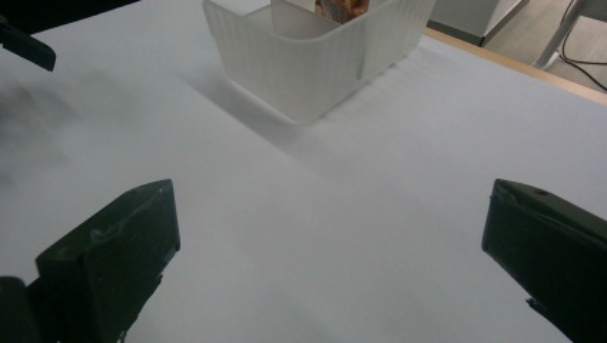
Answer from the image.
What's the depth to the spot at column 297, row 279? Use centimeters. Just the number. 20.8
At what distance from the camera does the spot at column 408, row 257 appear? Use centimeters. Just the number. 21.6
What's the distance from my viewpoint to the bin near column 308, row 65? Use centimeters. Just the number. 24.1
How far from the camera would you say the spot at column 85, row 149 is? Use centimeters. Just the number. 28.6
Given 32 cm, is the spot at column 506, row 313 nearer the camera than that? Yes.
